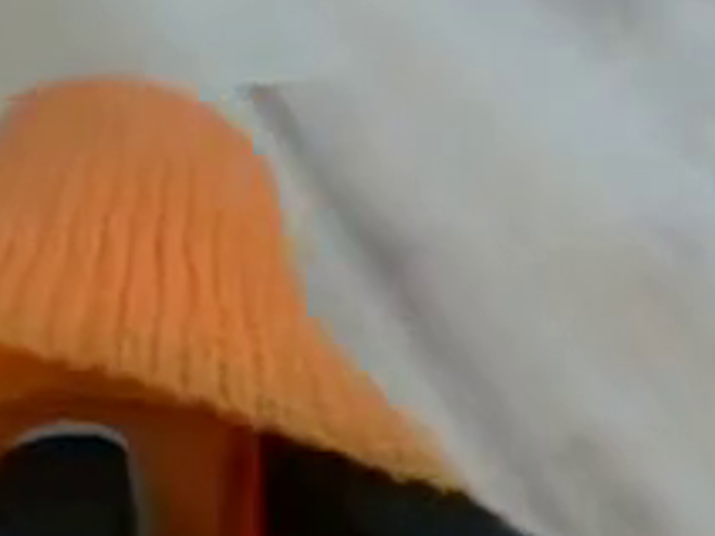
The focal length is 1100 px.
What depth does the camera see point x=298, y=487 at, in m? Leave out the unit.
0.088
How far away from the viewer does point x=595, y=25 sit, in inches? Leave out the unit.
14.3
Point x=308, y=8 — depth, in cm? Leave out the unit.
29.1
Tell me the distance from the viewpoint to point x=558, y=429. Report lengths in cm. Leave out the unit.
21.5
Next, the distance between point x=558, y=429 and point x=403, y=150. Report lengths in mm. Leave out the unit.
78
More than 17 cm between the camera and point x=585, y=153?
Yes
